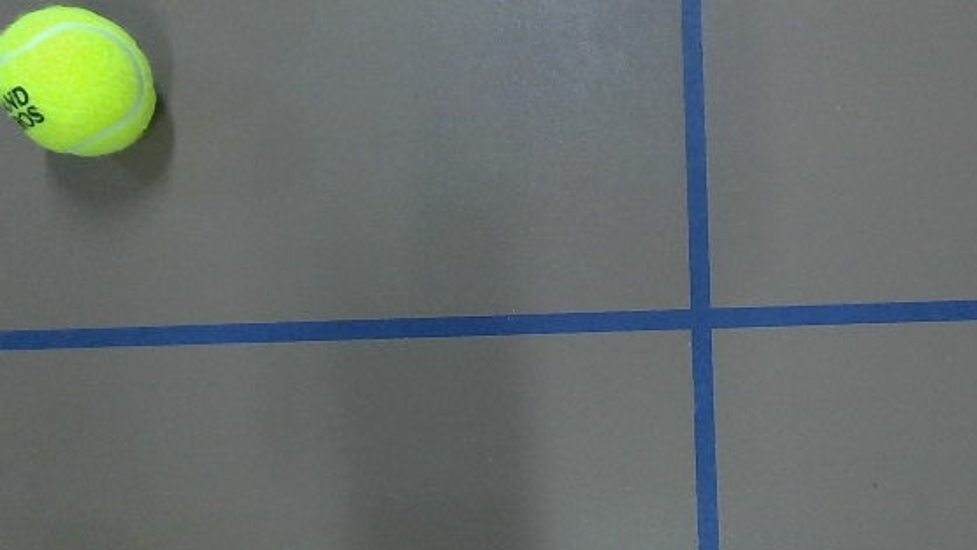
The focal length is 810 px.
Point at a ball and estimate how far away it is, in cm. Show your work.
Pixel: (76, 74)
Edge pixels: (78, 9), (78, 155)
Apparent size = 155 - 9 = 146 px
Actual size ~ 6.6 cm
Depth = focal length * actual size / apparent size = 810 * 6.6 / 146 = 36.6 cm
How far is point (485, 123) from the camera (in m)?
0.414
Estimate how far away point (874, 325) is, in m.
0.401
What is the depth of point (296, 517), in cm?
40.8
